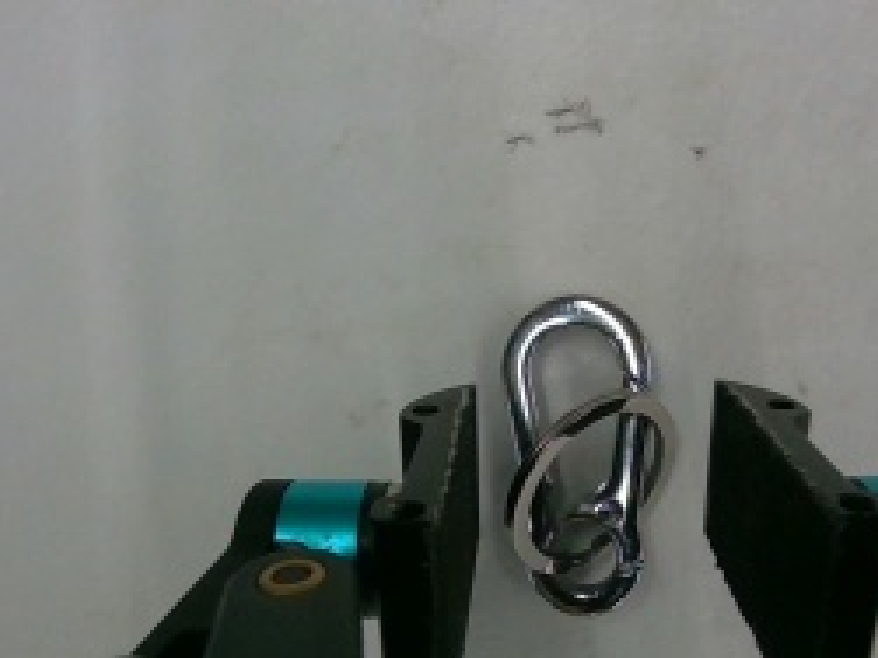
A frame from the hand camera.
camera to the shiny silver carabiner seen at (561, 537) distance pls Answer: approx. 11.9 cm
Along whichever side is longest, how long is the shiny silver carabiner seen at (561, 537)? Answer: approx. 4.9 cm
